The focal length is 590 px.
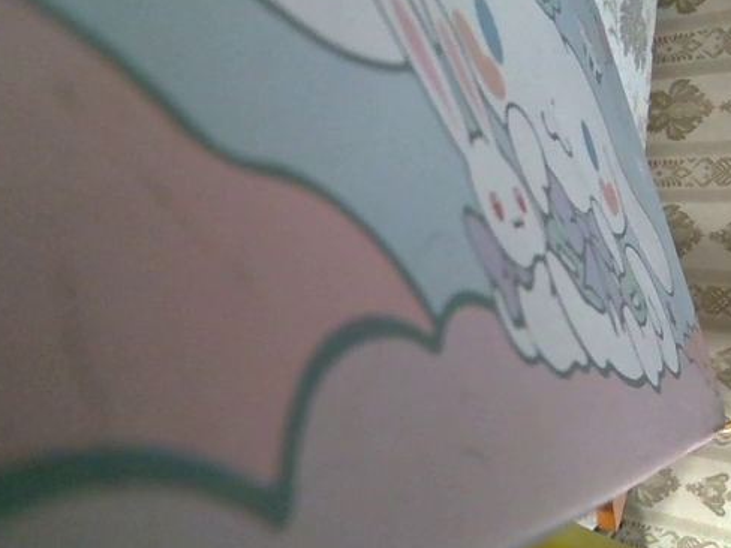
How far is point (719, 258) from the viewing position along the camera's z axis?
614mm

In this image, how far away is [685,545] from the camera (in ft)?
2.04

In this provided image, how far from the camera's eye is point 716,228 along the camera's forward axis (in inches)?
24.32

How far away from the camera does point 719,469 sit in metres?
0.60

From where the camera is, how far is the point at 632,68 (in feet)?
1.79

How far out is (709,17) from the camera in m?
0.63

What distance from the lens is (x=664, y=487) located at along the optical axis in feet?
2.08

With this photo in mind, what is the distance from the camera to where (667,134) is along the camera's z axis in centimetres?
65.1

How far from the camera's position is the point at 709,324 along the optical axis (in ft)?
2.02
